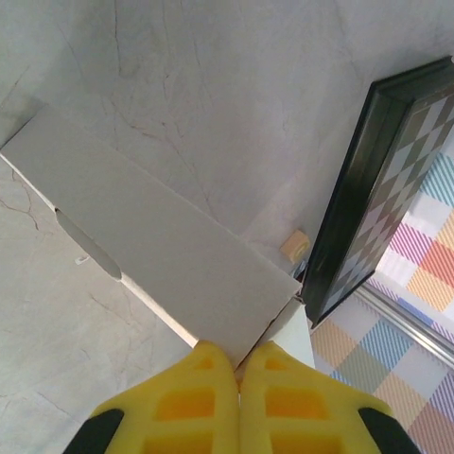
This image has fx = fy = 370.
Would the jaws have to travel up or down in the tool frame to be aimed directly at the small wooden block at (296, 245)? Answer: down
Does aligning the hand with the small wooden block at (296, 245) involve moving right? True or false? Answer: true
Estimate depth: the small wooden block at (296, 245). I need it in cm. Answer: 39.8 centimeters
